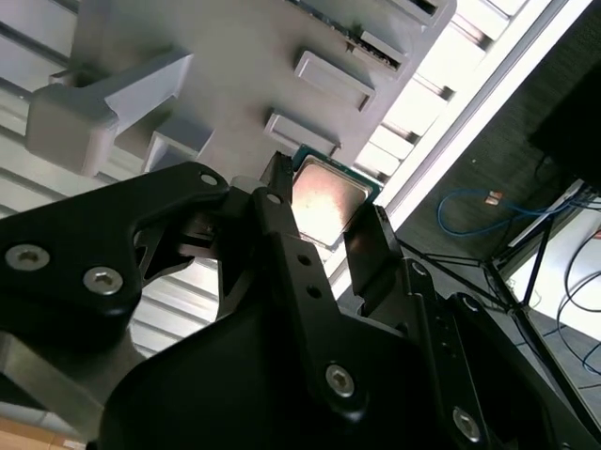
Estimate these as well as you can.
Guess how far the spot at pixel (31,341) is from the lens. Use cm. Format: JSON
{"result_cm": 6.0}
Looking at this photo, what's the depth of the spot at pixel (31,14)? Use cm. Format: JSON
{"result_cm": 25.1}
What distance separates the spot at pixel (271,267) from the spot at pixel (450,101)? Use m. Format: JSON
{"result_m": 0.245}
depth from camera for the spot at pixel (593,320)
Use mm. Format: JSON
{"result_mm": 1389}
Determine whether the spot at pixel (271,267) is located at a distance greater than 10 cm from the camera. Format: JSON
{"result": false}
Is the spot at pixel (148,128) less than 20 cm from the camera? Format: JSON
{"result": false}
